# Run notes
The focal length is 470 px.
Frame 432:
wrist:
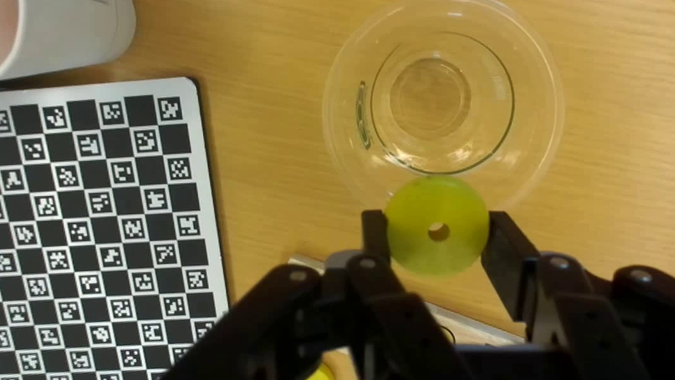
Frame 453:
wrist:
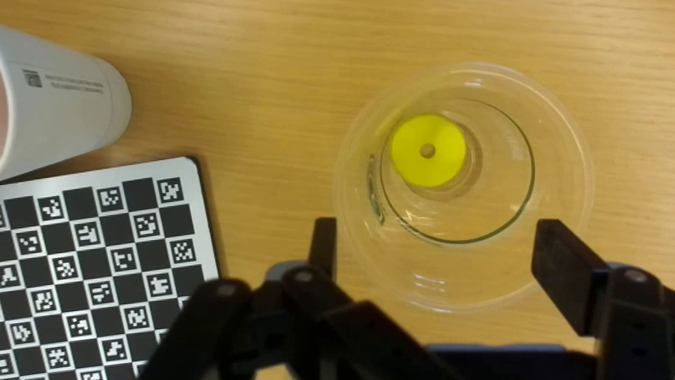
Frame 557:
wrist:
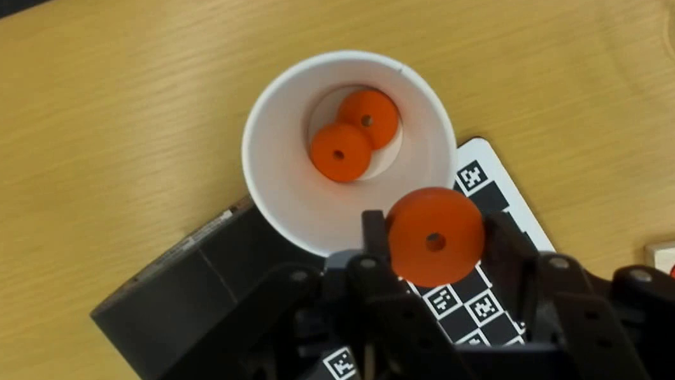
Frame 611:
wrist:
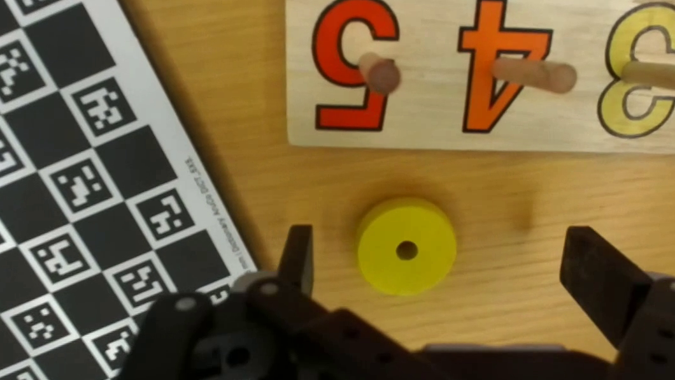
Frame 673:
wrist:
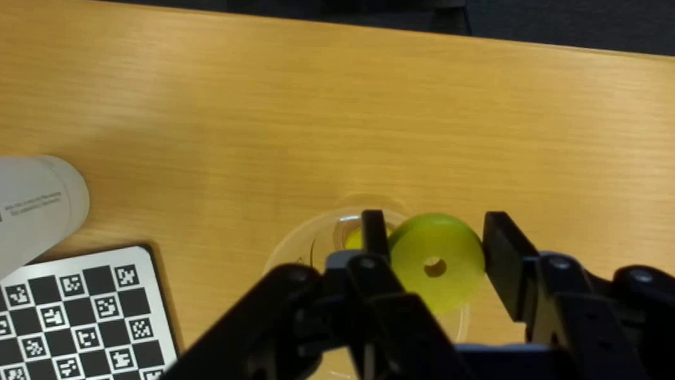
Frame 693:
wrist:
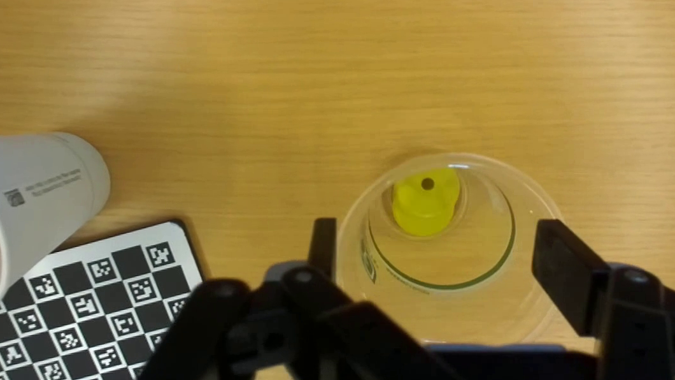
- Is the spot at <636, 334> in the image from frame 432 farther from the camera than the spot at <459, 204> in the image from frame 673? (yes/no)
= no
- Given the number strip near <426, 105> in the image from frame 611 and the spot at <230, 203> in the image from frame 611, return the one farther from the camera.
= spot at <230, 203> in the image from frame 611
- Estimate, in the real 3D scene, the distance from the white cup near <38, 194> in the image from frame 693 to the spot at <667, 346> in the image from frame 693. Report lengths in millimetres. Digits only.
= 247
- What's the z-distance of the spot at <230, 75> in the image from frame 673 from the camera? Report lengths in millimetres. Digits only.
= 300
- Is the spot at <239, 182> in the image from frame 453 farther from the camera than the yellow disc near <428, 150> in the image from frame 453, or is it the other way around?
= spot at <239, 182> in the image from frame 453
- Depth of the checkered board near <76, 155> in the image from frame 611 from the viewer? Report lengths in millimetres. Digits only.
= 155
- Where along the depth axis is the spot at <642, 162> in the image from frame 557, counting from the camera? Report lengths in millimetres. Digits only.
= 289
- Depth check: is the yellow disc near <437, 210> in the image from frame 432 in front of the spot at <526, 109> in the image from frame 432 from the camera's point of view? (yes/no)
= yes
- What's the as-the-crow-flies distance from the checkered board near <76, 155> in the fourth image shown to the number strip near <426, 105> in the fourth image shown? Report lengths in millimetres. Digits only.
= 114
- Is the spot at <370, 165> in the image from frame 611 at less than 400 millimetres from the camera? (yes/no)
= yes
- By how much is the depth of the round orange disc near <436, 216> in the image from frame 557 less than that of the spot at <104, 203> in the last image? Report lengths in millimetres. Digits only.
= 139
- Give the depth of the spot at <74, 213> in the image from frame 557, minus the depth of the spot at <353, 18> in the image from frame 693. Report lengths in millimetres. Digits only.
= 62
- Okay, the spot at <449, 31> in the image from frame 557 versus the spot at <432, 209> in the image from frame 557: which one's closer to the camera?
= spot at <432, 209> in the image from frame 557
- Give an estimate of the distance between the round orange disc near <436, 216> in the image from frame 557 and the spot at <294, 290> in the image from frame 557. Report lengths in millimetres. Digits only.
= 67
